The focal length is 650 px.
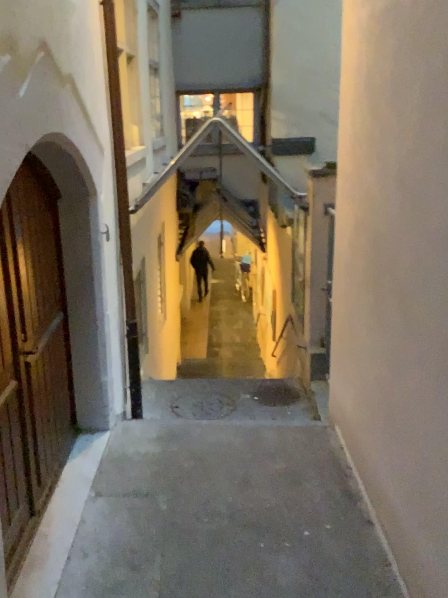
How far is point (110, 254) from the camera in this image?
489cm

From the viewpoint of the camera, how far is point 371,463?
3.81m

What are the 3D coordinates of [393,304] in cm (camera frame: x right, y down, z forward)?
(84, 3, 326)

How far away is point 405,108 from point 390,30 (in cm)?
49

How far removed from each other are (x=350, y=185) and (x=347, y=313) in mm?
869

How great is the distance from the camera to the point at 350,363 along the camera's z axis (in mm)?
4454

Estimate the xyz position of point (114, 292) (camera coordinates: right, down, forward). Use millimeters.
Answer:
(-837, -53, 4938)

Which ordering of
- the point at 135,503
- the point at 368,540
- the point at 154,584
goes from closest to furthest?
1. the point at 154,584
2. the point at 368,540
3. the point at 135,503

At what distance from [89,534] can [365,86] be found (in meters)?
2.97

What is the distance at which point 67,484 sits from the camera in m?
4.15

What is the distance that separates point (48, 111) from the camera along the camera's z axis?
126 inches

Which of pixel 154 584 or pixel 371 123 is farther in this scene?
pixel 371 123

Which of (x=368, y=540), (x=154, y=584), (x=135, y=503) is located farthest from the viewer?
(x=135, y=503)

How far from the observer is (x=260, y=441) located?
4780 millimetres

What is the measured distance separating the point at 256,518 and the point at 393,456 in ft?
3.06

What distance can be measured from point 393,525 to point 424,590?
57 cm

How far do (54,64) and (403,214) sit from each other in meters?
1.93

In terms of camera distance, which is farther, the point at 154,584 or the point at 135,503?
the point at 135,503

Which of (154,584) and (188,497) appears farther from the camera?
(188,497)

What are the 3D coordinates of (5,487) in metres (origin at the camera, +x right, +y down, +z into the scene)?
(-1.10, 0.95, 3.24)

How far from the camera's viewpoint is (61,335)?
15.2 feet

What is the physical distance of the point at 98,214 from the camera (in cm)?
462

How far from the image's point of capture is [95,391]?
4897mm
